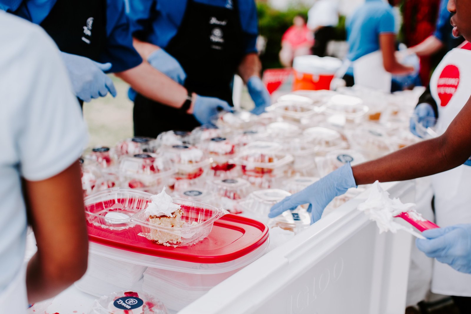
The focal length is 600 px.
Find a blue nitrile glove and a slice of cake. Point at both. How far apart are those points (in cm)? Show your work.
Blue nitrile glove: pixel (318, 193), depth ~ 116.2 cm
Slice of cake: pixel (164, 219), depth ~ 98.9 cm
Offset across the image ~ 27.8 cm
Depth offset = 116.2 - 98.9 = 17.3 cm
Distance = sqrt(offset across the image**2 + depth offset**2) = sqrt(27.8**2 + 17.3**2) = 32.7 cm
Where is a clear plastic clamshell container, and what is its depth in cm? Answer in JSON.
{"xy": [189, 227], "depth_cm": 97.5}
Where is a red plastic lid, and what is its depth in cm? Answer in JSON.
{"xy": [203, 252], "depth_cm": 96.5}
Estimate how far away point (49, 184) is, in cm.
69.8
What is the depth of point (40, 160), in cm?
68.1
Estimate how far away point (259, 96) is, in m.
2.14
